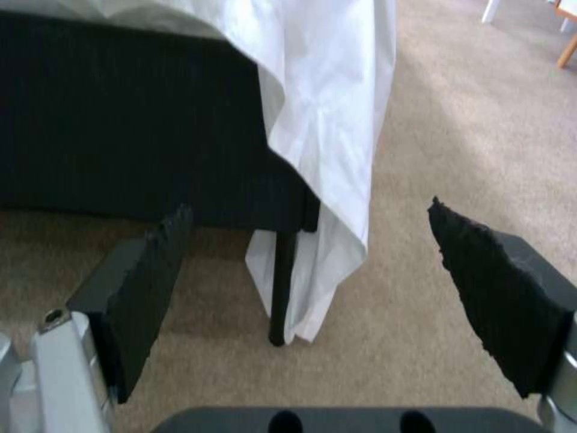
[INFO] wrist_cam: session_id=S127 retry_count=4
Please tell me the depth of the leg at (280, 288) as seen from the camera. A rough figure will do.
39 centimeters.
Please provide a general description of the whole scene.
A piece of dark furniture with a black leg stands on a beige carpet, with a white cloth draped over its corner and hanging towards the floor. The open black jaws of a gripper are visible on either side of the lower part of the view. Parts of a few other legs, some white and one orange-brown, appear in the upper right corner.
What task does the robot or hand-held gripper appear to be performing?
The open gripper appears to be approaching the corner of a piece of dark furniture, possibly to handle the white cloth draped over it.
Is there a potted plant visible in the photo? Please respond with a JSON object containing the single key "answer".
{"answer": "no"}
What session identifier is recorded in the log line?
The session identifier recorded in the log line is S127.
